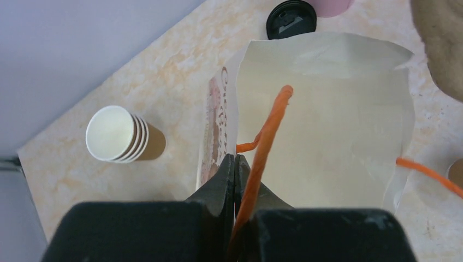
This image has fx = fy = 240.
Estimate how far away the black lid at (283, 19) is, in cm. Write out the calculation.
Physical span ~ 9.1 cm
Endpoints: (266, 24), (315, 12)
Span in the image = sqrt((315 - 266)**2 + (24 - 12)**2) = 50 px
Depth = focal length * physical span / span in the image = 240 * 9.1 / 50 = 43.7 cm
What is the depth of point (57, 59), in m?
0.465
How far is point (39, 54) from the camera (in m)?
0.438
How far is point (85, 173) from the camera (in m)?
0.517
